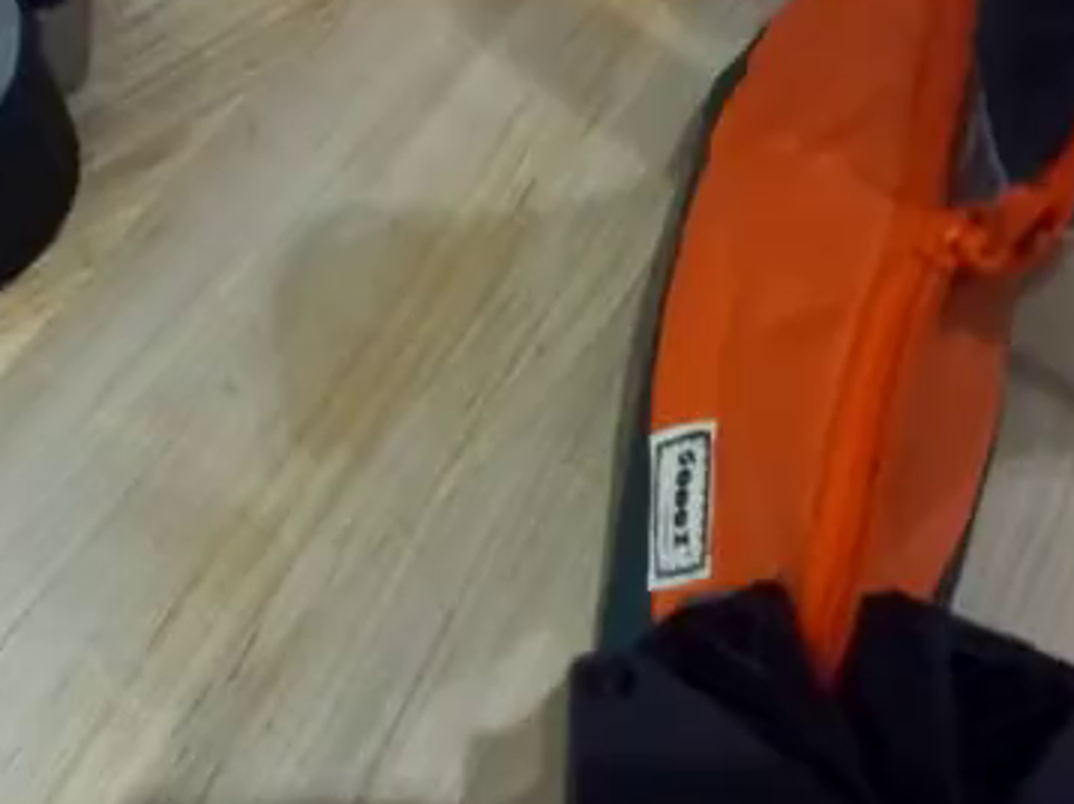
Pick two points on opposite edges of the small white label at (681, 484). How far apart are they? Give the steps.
Actual size ≈ 3.4 cm
Edges: (680, 584), (683, 428)
Size in the image = √((683 - 680)² + (584 - 428)²) = 156 px
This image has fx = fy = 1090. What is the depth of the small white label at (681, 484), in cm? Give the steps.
Distance from the camera = focal length · actual size / size in the image = 1090 · 3.4 / 156 = 23.8 cm
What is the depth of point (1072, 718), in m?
0.126
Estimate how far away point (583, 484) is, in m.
0.288
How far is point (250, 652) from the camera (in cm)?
26.5
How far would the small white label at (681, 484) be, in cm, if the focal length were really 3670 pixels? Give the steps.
Distance from the camera = focal length · actual size / size in the image = 3670 · 3.4 / 156 = 80.0 cm
